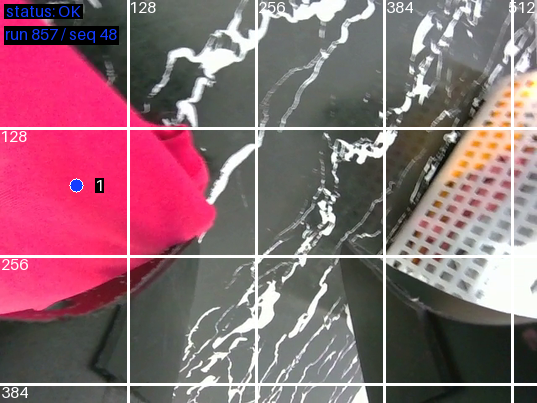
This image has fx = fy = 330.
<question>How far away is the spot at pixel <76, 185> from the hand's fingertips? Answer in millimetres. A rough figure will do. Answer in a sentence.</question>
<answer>The straight-line distance between the gripper tips and the spot at pixel <76, 185> is 80 mm.</answer>
